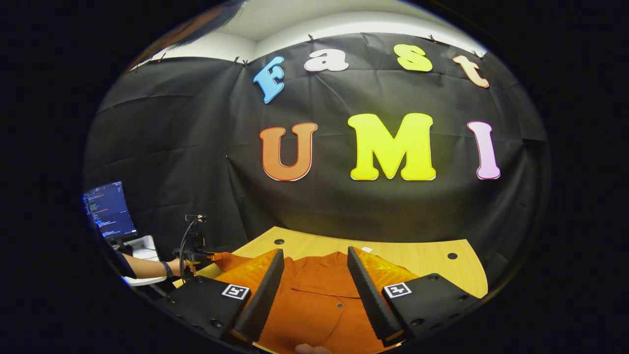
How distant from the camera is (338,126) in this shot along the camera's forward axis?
0.652m

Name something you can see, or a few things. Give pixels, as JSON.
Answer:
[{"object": "forearm", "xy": [147, 268]}]

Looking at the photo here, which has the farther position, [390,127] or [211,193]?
[211,193]

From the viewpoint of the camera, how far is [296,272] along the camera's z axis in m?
0.506

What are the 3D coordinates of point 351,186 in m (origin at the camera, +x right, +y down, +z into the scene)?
(0.149, 0.024, 0.660)

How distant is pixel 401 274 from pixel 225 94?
110.3cm

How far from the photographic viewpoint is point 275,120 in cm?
74.6

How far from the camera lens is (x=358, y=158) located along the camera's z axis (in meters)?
0.633

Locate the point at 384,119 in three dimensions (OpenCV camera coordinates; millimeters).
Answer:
(285, -296, 571)

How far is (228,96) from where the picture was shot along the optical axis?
2.381 ft

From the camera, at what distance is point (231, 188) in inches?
31.12

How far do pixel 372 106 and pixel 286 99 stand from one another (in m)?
0.437

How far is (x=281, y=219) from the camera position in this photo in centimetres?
84.1

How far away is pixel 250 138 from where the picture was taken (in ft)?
2.577

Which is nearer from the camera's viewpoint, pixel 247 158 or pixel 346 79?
pixel 346 79

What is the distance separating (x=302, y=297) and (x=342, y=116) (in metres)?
0.795

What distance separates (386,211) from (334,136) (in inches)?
17.13

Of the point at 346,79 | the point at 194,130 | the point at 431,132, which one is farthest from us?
the point at 194,130
